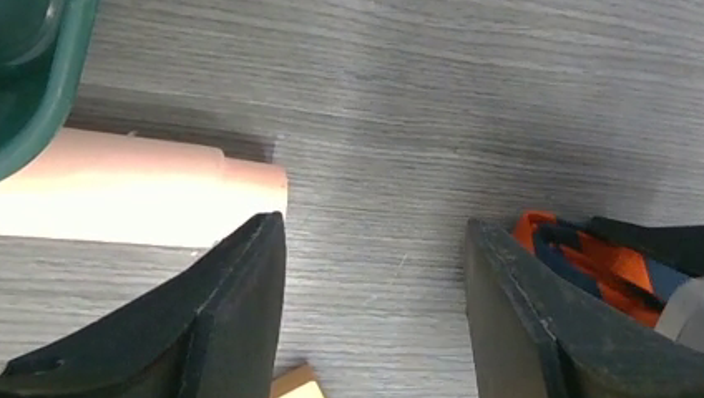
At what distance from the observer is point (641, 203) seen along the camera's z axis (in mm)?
287

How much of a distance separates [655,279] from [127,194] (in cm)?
16.9

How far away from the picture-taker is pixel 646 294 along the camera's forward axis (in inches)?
9.34

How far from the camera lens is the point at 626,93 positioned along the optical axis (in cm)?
26.9

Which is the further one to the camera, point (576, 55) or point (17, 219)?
point (576, 55)

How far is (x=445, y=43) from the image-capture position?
0.246 m

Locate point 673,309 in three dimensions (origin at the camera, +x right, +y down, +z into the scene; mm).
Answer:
(86, 29, 191)

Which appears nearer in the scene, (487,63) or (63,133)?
(63,133)

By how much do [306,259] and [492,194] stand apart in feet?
0.240

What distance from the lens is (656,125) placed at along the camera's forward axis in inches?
10.92

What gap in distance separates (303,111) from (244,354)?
13.9 cm

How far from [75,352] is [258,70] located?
0.535 feet

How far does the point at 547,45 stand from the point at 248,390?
18.6cm

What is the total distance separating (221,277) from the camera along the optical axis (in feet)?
0.356

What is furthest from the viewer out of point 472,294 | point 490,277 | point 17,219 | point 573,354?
point 17,219

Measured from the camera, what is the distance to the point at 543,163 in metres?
0.270

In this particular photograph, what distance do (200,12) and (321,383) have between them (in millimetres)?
143

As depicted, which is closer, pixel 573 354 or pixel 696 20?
pixel 573 354

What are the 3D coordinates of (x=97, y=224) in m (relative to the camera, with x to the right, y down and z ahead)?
(-0.072, 0.007, 0.208)

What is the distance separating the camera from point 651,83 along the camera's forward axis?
27.1 cm

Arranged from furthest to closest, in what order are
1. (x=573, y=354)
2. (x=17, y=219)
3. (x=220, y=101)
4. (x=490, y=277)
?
(x=220, y=101) → (x=17, y=219) → (x=490, y=277) → (x=573, y=354)

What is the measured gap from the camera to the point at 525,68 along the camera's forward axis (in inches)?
10.07

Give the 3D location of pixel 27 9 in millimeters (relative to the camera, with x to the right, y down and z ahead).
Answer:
(-95, -56, 210)
